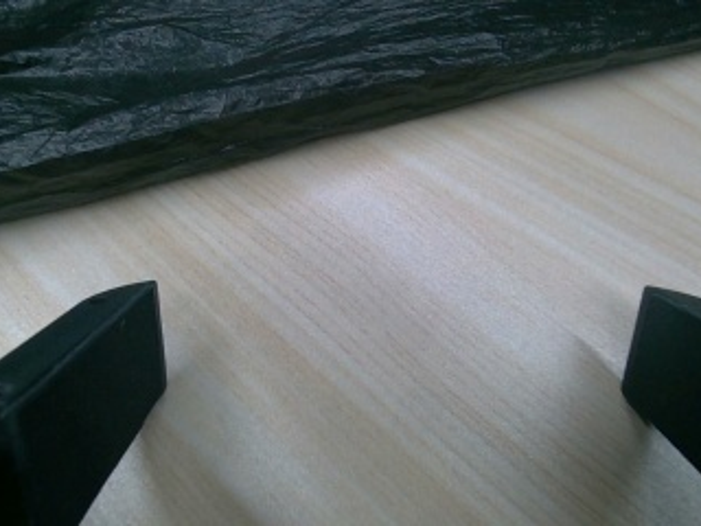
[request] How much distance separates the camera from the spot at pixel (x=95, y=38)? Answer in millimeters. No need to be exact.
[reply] Estimated at 141 millimetres.
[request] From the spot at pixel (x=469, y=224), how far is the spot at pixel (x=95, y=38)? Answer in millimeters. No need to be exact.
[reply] I'd say 123 millimetres.
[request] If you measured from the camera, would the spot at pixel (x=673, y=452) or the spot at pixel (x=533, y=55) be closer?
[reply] Should be the spot at pixel (x=673, y=452).
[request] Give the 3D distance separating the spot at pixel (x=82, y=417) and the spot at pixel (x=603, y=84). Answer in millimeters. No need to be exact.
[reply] Roughly 170 millimetres in a straight line.
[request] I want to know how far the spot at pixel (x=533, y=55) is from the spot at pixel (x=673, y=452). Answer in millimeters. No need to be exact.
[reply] roughly 115 millimetres
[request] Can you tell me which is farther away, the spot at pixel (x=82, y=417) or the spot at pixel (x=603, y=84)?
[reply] The spot at pixel (x=603, y=84), I'd say.
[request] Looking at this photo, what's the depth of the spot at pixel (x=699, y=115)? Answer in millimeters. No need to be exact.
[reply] Close to 149 millimetres.
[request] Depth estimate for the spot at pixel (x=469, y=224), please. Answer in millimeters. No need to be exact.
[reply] It's roughly 130 millimetres from the lens.
